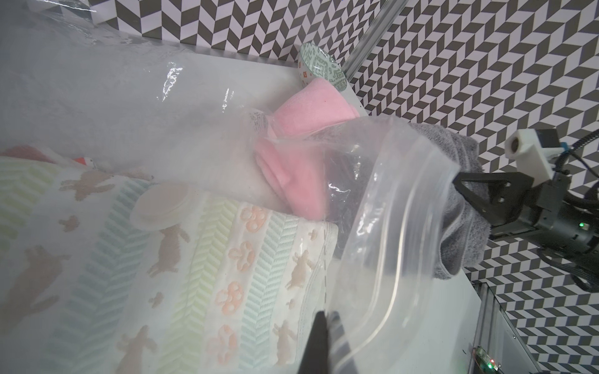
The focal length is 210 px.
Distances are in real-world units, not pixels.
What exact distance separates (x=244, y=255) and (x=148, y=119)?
0.23m

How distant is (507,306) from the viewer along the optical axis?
1.889 feet

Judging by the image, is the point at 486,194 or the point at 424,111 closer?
the point at 486,194

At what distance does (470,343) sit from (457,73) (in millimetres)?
587

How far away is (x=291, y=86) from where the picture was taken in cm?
48.7

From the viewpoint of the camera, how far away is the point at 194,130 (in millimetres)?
302

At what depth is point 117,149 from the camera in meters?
0.24

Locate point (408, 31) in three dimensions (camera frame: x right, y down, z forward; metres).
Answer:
(0.269, -0.405, 0.559)

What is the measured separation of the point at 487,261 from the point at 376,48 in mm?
650

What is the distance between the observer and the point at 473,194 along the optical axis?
24.7 centimetres

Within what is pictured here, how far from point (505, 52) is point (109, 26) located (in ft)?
2.35

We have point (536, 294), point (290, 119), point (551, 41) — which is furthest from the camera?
point (536, 294)

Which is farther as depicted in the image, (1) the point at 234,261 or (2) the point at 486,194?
(2) the point at 486,194

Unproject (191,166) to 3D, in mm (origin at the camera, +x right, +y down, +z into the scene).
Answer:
(-153, -32, 275)

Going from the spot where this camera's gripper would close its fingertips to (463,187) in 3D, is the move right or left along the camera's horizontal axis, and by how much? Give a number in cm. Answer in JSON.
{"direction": "right", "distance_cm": 18.6}

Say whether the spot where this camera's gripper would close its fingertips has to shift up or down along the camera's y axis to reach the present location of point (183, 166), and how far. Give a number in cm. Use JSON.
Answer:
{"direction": "up", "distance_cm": 8.1}

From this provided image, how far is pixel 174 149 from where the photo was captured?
0.27 metres

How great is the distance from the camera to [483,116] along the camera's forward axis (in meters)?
0.50

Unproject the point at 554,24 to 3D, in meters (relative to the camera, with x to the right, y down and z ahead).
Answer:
(0.473, -0.304, 0.401)

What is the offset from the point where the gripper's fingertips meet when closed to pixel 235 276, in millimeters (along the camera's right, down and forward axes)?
(-57, 11, 68)

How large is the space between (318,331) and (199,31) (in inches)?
17.25

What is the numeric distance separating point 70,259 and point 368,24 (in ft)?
2.35

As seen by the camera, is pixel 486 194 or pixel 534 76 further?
pixel 534 76

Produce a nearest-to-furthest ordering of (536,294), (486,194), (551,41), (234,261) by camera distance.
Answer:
(234,261)
(486,194)
(551,41)
(536,294)

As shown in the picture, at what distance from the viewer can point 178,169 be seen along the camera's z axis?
26.5 centimetres

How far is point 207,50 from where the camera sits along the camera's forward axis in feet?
1.22

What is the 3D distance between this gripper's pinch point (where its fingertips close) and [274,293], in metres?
0.10
